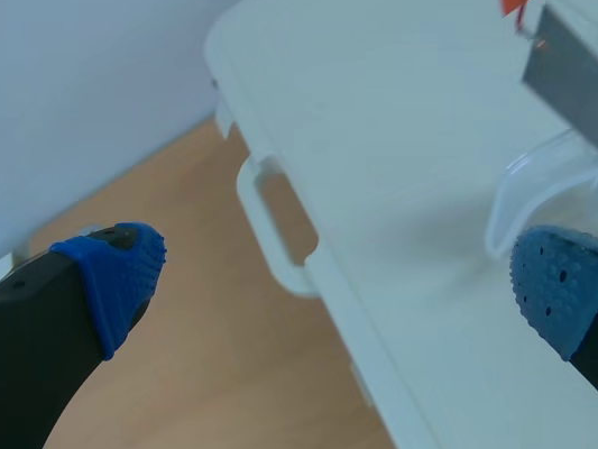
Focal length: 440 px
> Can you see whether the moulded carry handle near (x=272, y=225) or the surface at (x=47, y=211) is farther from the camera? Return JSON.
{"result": "surface at (x=47, y=211)"}
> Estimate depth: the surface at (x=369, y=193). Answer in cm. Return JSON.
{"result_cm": 33}
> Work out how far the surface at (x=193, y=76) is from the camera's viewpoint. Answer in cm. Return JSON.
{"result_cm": 69}
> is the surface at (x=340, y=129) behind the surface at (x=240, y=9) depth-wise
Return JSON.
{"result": false}
